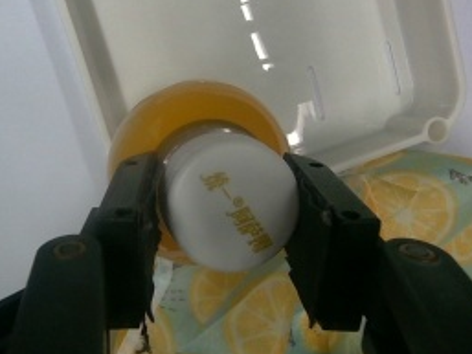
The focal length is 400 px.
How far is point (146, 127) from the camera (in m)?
0.132
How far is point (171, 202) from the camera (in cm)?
9.2
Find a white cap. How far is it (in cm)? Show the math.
Position in the image: (230, 182)
Edge pixels: (230, 132), (230, 270)
Apparent span = 270 - 132 = 138 px
Real span ≈ 3.2 cm
Distance from the camera = focal length * real span / apparent span = 400 * 3.2 / 138 = 9.3 cm
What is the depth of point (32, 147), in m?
0.239
